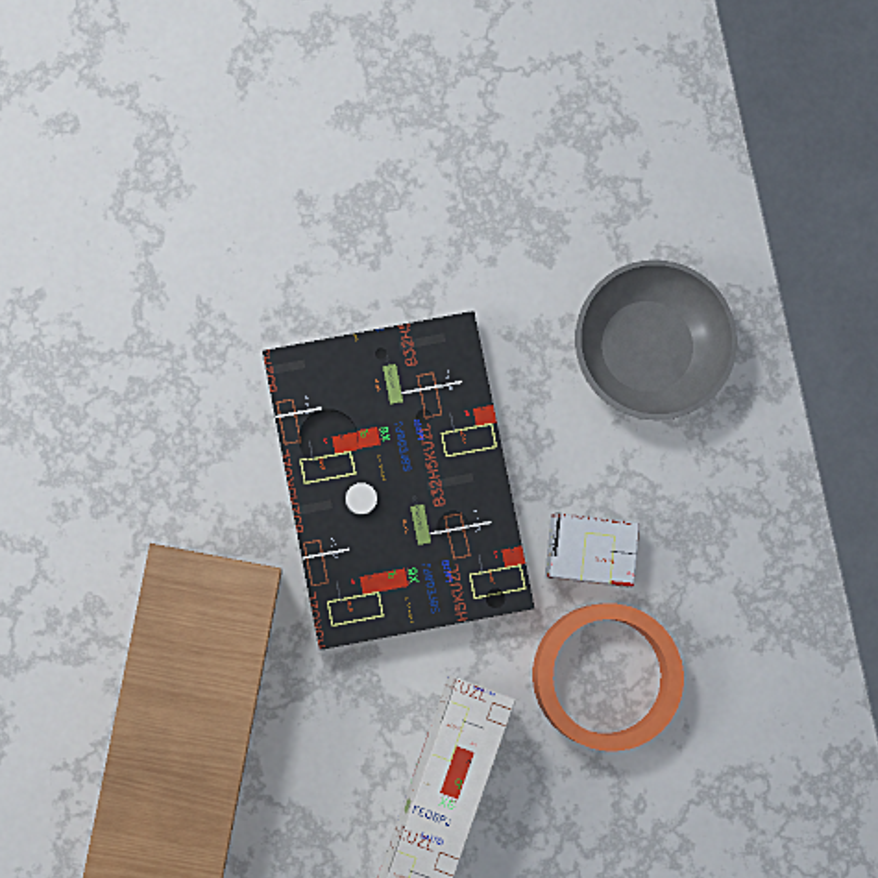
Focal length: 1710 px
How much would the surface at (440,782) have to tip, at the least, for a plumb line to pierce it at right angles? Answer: around 0°
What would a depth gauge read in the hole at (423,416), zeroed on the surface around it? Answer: around 5 millimetres
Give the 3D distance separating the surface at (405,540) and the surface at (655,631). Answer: around 175 millimetres
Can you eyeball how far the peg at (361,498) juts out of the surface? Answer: around 9 millimetres
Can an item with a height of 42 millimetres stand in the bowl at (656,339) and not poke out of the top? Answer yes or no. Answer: no
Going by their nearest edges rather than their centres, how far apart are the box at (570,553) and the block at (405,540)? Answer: around 14 millimetres
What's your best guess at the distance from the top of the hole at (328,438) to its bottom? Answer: around 9 millimetres
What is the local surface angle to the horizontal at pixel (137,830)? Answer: around 0°
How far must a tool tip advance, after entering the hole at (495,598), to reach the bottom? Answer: around 12 millimetres
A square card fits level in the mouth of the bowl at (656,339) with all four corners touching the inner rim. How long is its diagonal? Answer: around 101 millimetres
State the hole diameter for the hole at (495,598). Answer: around 13 millimetres
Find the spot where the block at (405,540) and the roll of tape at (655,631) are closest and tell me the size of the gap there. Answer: around 18 millimetres
